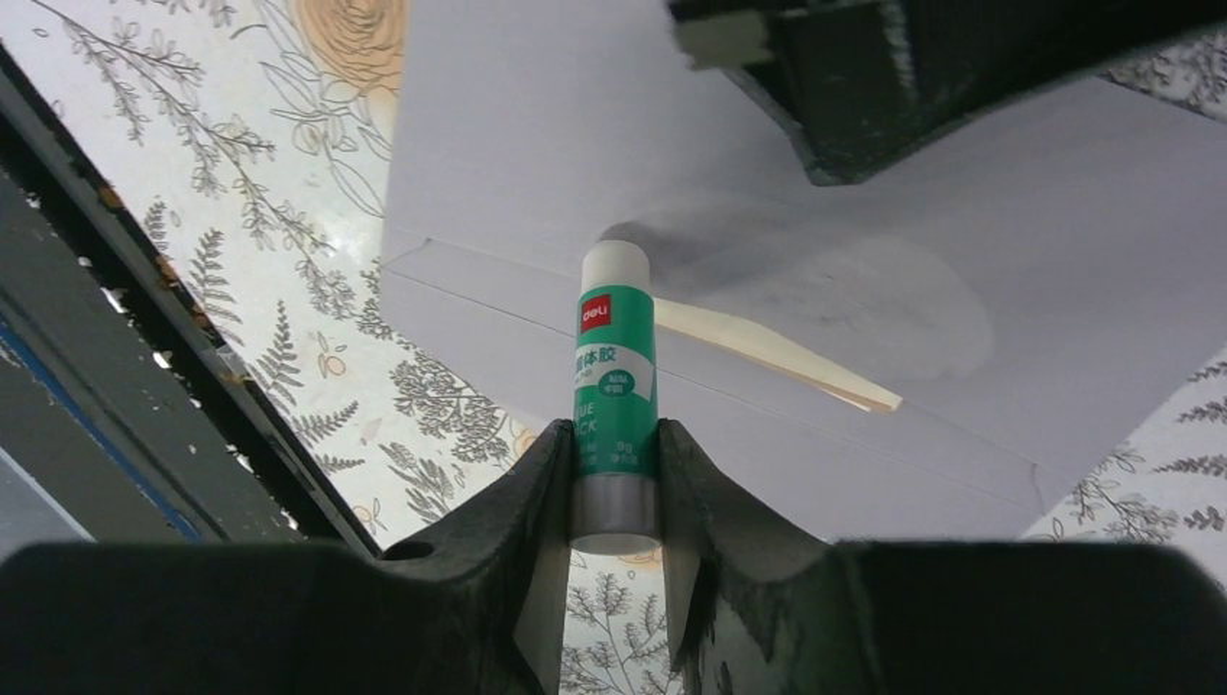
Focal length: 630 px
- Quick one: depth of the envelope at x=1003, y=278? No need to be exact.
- about 16 centimetres
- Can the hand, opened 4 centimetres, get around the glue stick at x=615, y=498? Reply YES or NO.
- YES
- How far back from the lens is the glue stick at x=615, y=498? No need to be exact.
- about 12 centimetres
